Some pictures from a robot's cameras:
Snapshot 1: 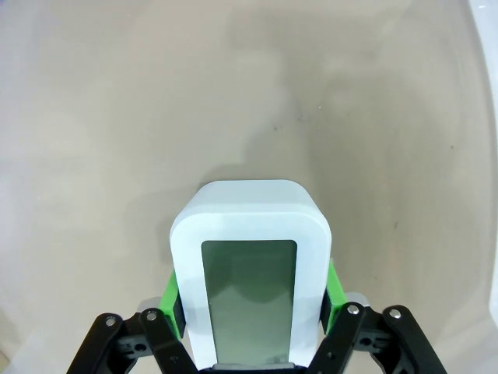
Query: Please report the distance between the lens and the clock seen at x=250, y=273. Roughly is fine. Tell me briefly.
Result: Around 4 inches.
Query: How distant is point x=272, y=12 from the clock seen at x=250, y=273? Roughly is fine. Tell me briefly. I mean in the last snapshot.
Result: I get 5 inches.
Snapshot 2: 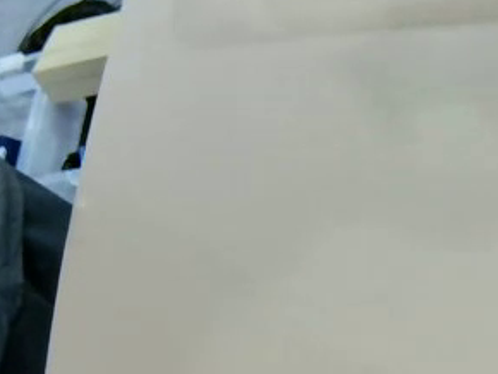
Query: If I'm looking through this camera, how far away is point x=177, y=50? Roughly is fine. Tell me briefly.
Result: 23 inches, roughly.
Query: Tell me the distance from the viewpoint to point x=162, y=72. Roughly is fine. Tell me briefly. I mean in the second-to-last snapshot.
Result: Its depth is about 5 inches.
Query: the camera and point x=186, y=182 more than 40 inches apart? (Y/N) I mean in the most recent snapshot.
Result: N
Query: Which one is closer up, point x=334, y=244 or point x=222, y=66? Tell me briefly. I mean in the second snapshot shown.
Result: Pretty sure it's point x=334, y=244.
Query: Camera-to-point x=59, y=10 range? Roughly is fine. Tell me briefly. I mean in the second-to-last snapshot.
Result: I'd estimate 5 inches.
